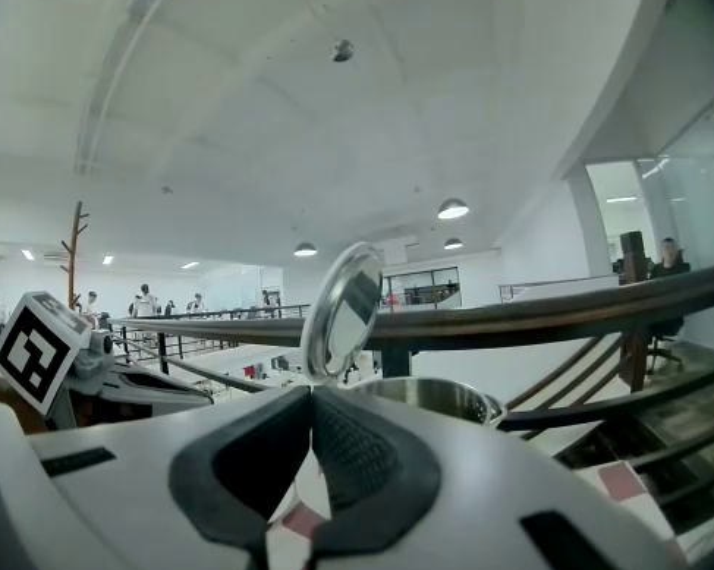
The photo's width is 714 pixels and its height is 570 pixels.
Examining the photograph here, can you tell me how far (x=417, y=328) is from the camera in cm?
43.7

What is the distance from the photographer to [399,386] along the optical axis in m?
0.225

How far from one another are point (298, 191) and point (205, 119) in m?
2.180

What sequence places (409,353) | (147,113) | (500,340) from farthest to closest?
(147,113), (409,353), (500,340)

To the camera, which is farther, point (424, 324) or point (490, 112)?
point (490, 112)

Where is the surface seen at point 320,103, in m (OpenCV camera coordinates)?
(-0.387, -2.389, 2.393)

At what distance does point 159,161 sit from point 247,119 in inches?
65.39

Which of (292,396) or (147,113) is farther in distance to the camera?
(147,113)

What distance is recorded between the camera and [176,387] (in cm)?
16.9

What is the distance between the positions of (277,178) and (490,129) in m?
3.712

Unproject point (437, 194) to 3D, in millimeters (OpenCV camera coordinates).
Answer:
(1856, -2015, 4778)

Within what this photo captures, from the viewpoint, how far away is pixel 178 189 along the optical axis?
2933mm

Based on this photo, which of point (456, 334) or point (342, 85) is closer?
point (456, 334)

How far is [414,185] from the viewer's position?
14.532 feet

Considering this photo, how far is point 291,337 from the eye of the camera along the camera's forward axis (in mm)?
558

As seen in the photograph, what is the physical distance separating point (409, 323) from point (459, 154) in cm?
434.3

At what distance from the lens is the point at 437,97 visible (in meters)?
2.470

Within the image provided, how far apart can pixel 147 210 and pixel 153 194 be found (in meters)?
0.481

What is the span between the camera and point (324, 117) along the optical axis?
2.639 m

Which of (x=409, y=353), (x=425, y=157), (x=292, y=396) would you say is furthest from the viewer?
(x=425, y=157)

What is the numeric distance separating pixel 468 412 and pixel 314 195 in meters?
4.697

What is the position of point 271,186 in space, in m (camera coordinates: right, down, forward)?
(-1.567, -1.890, 3.784)

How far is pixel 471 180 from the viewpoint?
14.247 ft
